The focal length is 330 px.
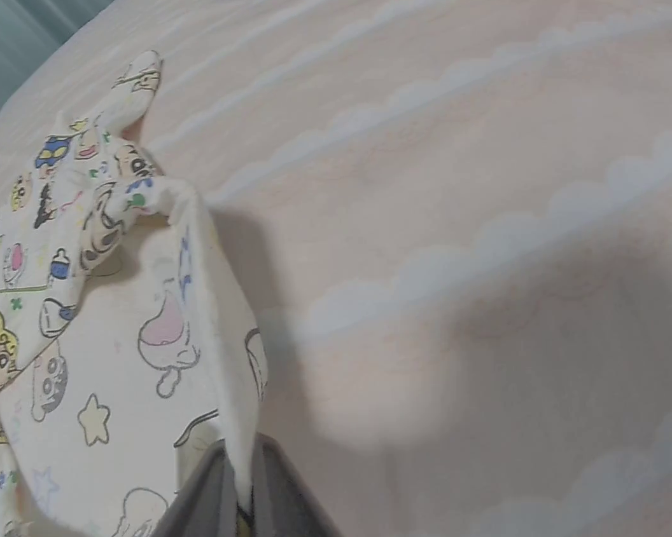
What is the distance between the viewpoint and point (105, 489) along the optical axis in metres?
0.090

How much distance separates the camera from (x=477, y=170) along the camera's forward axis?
0.120 meters

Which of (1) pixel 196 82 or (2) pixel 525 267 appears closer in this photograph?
(2) pixel 525 267

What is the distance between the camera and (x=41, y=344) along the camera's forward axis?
124 mm

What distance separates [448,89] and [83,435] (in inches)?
8.62

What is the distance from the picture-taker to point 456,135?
12.9 centimetres

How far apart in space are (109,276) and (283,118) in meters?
0.118

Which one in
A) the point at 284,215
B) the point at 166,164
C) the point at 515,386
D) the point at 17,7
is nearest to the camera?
the point at 515,386

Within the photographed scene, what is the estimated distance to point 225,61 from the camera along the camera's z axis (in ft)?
0.694

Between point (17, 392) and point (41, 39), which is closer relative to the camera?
point (17, 392)

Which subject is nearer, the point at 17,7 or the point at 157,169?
the point at 157,169

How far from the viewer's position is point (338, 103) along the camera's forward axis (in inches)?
6.07

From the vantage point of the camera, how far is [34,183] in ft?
0.706

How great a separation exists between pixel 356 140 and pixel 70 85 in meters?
0.523

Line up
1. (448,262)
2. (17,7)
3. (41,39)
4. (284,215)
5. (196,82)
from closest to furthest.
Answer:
(448,262)
(284,215)
(196,82)
(17,7)
(41,39)

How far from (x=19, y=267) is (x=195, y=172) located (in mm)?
162

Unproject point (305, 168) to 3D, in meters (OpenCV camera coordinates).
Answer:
(-0.012, -0.043, 0.141)

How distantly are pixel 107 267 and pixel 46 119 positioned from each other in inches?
16.57

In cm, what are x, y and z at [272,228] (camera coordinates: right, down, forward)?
(-2.5, -1.6, 13.2)

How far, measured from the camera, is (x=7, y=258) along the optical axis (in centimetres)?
18.6

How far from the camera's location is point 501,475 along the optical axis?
7.9 centimetres

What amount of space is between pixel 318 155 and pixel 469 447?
0.399 ft

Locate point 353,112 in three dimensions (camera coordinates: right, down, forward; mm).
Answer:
(11, -72, 149)
